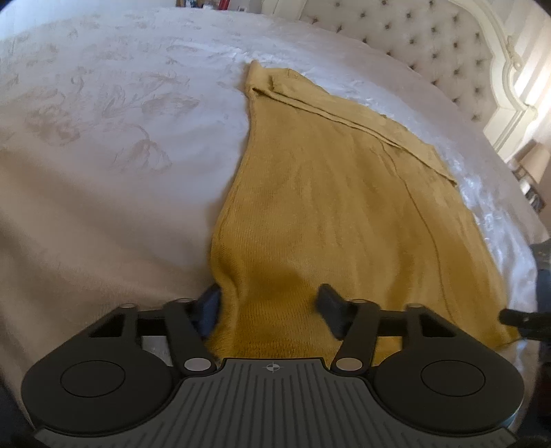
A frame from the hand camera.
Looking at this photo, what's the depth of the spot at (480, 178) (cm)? 56.6 cm
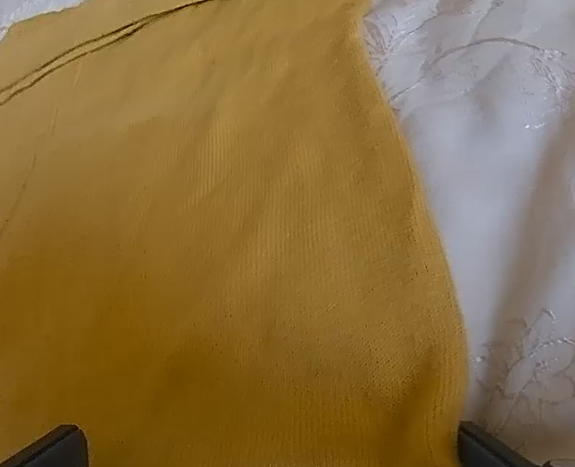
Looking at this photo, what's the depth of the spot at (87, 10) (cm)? 42.7 cm
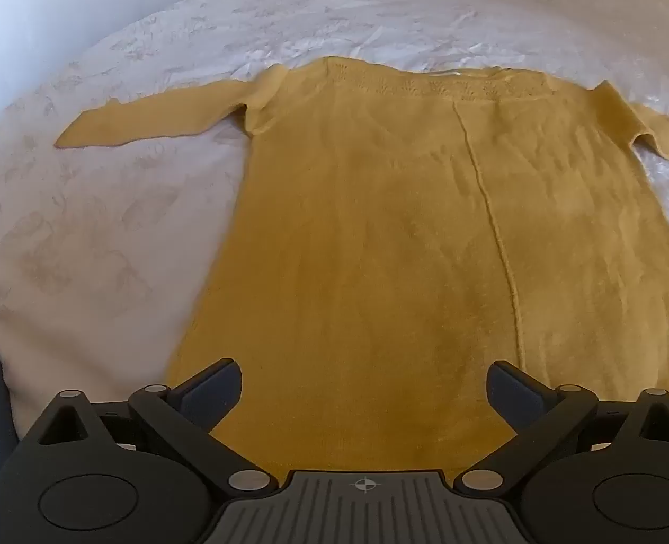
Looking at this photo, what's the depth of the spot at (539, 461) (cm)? 6.1 cm
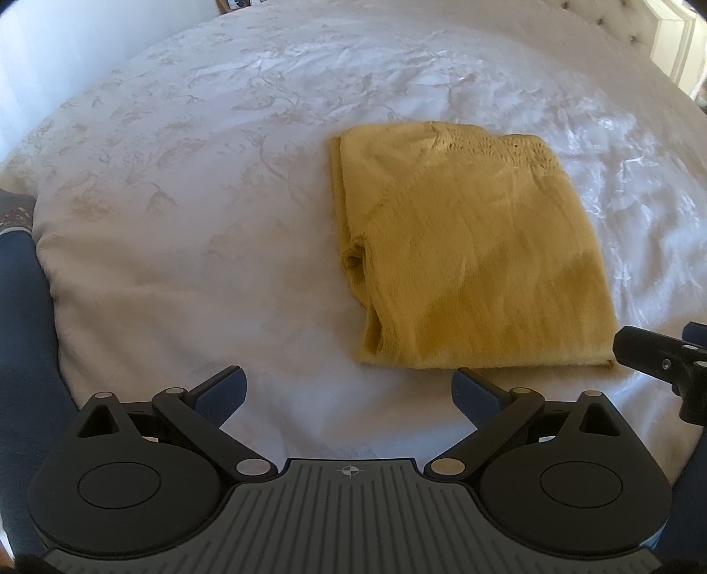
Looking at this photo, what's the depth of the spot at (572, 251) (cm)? 20.4 cm
